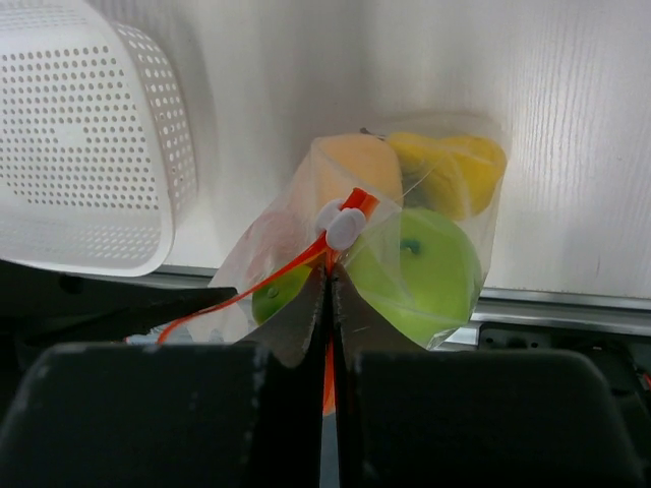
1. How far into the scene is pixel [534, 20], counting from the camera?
About 27.8 cm.
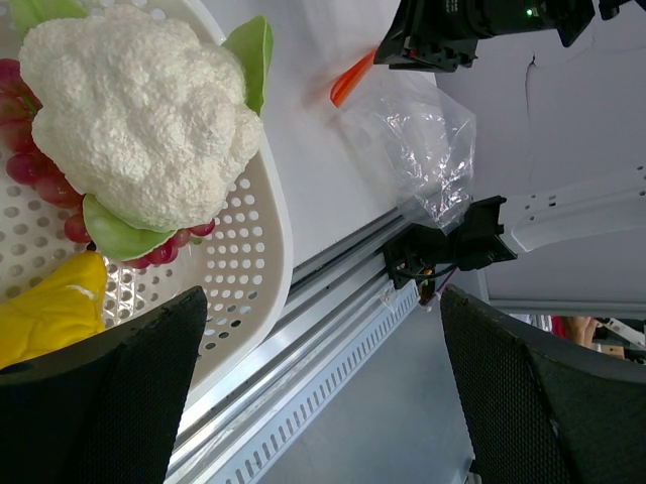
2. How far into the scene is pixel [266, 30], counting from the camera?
About 20.1 cm.
